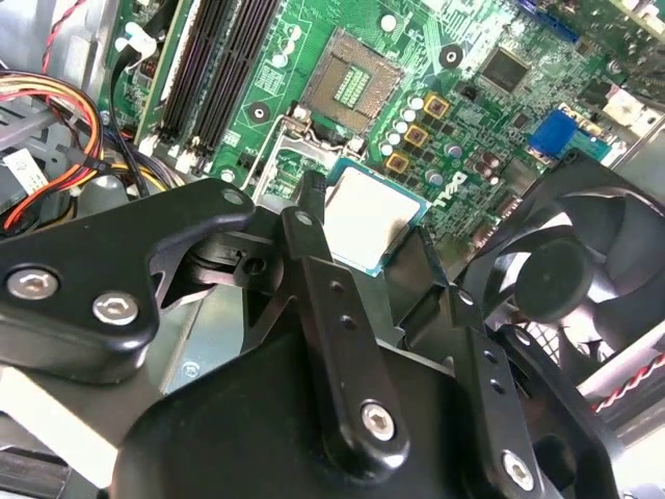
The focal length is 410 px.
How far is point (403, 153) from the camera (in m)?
0.238
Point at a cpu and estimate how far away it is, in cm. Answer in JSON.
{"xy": [366, 214], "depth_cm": 14.8}
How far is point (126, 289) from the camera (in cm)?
6.8
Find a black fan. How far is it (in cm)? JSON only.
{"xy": [570, 261], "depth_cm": 16.2}
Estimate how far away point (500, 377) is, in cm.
8.8
